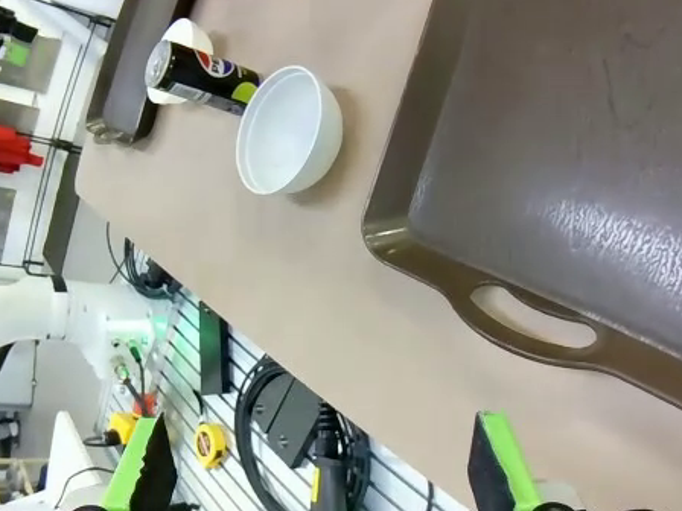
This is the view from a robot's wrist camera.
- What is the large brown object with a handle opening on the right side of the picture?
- It is a large brown tray.
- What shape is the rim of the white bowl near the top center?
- Round
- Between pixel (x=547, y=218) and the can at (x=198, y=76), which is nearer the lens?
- Pixel (x=547, y=218).
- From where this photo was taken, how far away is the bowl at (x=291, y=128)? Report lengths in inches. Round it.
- 20 inches.
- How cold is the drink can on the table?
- I can't tell the can's temperature from a photo.
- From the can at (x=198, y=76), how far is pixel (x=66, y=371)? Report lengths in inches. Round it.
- 136 inches.
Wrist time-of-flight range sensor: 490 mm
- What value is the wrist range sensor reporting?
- The wrist range sensor is reporting 490 mm.
